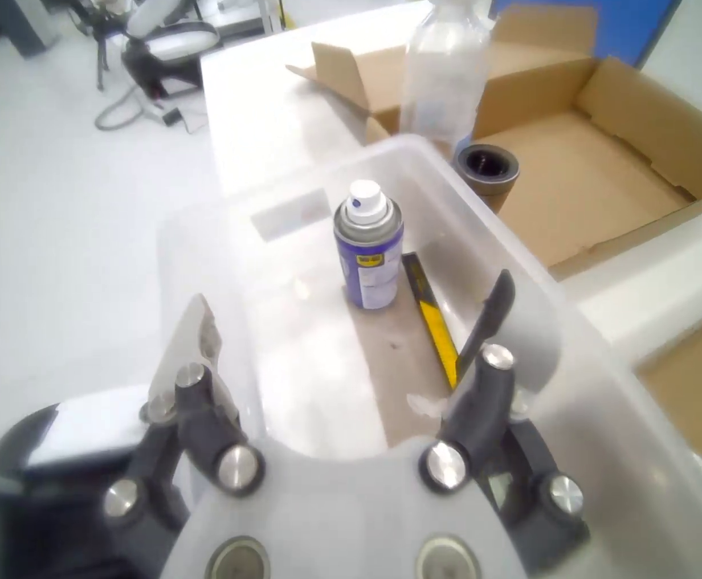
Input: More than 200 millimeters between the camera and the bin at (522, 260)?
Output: no
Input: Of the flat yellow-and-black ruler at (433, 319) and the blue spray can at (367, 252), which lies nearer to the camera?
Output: the blue spray can
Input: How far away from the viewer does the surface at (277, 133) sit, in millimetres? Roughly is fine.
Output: around 381 millimeters
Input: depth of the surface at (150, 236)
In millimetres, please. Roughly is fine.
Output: around 1315 millimeters
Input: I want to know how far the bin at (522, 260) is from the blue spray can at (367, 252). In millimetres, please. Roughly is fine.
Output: around 84 millimeters
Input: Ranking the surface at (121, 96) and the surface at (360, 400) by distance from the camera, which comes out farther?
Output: the surface at (121, 96)
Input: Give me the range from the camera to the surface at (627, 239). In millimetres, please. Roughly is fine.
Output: around 246 millimeters
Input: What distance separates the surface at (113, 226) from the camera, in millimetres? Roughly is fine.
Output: around 1365 millimeters
